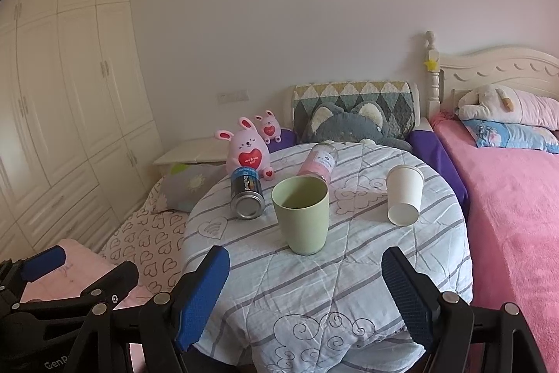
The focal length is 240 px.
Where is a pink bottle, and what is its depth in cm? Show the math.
Position in the image: (321, 162)
Opposite edges: (306, 157), (334, 167)
Size in the image = √((334 - 306)² + (167 - 157)²) = 30 px
Actual size ≈ 5.9 cm
Depth = focal length × actual size / size in the image = 240 × 5.9 / 30 = 47.2 cm
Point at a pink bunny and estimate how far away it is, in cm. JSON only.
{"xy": [249, 151], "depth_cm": 54.7}
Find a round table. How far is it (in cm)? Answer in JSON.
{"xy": [332, 314], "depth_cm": 26.1}
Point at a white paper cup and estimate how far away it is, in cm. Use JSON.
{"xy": [404, 193], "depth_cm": 35.6}
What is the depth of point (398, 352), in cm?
25.9
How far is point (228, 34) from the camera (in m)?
1.326
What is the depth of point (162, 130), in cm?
192.4
